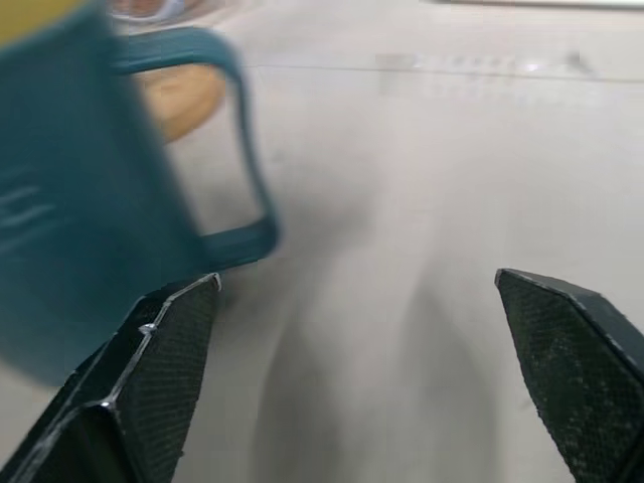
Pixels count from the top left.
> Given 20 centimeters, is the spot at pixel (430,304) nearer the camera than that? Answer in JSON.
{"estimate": true}
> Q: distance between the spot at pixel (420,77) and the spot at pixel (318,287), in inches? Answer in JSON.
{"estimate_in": 6}
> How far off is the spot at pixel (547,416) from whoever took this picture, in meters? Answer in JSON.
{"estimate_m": 0.08}
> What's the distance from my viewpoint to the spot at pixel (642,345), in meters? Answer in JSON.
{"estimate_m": 0.06}
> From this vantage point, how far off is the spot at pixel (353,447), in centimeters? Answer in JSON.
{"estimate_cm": 10}
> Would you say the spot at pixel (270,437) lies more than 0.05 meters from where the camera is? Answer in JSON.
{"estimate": true}
